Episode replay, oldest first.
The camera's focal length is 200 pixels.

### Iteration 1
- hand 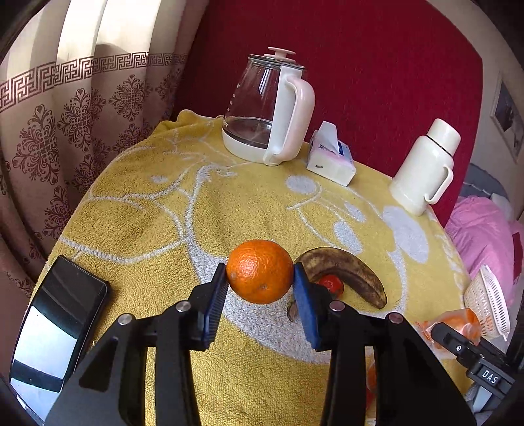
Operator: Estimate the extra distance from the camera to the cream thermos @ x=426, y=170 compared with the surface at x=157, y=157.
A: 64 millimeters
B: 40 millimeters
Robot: A: 64 millimeters

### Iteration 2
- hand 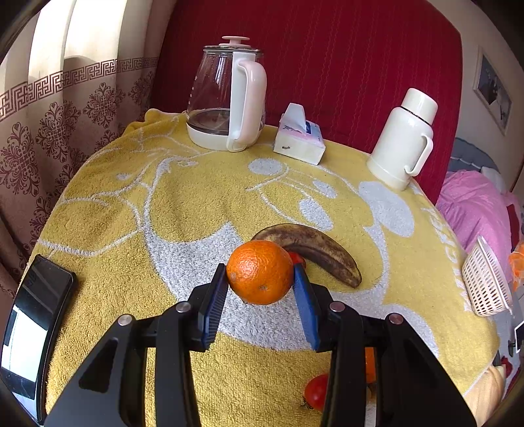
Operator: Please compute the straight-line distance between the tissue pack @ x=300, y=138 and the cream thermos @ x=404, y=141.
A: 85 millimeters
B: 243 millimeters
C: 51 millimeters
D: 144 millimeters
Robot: B: 243 millimeters
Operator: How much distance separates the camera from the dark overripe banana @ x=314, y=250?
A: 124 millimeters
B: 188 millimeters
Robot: B: 188 millimeters
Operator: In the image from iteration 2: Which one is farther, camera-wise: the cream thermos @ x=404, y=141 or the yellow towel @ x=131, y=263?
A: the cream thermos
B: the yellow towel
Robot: A: the cream thermos
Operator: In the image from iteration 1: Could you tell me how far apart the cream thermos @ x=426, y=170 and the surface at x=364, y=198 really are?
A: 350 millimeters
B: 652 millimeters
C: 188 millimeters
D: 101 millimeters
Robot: C: 188 millimeters
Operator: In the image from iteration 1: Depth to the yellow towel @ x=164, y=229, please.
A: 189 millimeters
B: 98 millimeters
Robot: A: 189 millimeters
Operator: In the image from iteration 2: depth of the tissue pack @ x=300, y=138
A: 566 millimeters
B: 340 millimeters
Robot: B: 340 millimeters
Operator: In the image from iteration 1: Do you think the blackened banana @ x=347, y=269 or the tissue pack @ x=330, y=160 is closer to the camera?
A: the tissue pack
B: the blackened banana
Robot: B: the blackened banana
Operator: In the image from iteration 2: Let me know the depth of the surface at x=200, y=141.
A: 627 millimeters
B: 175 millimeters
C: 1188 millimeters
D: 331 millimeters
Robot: D: 331 millimeters
